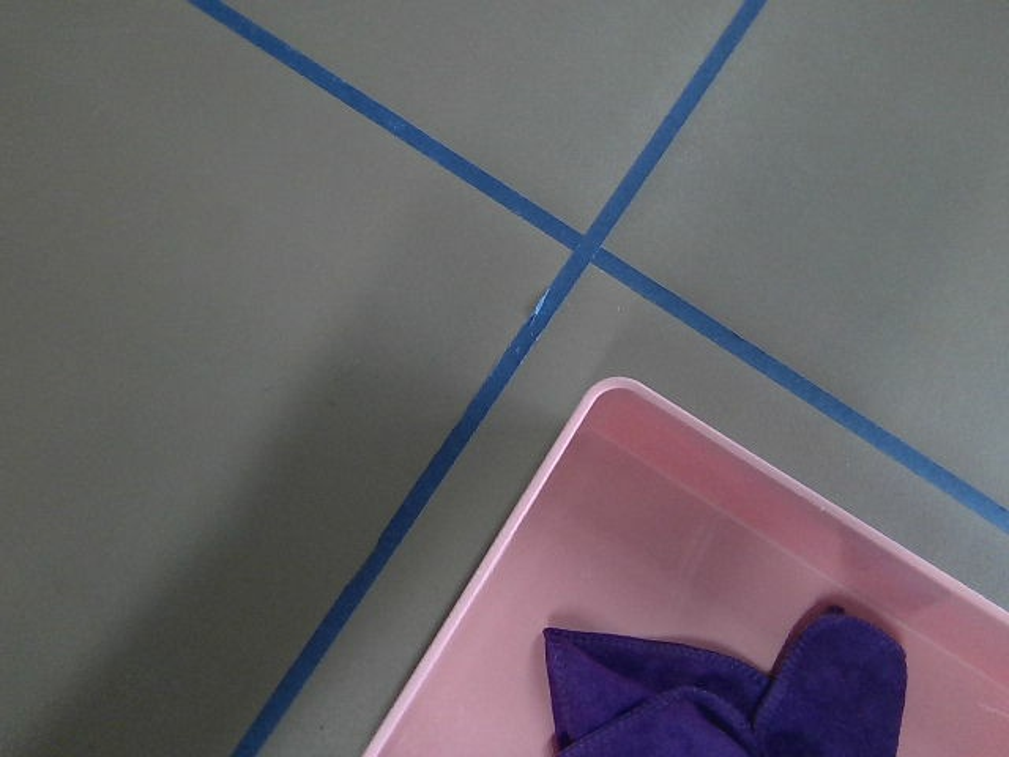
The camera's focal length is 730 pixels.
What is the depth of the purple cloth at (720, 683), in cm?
35.3
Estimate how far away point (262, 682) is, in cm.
34.9
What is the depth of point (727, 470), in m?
0.297
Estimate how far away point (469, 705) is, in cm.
34.8
